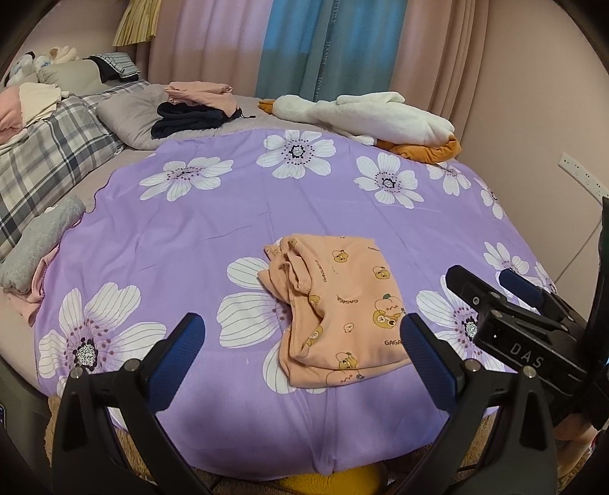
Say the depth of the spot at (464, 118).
122.5 centimetres
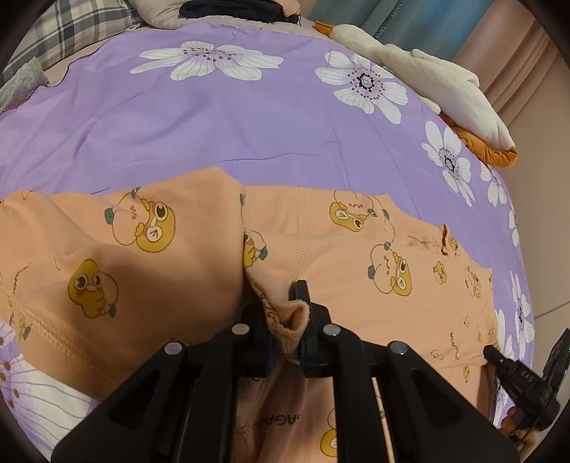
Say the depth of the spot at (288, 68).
31.2 centimetres
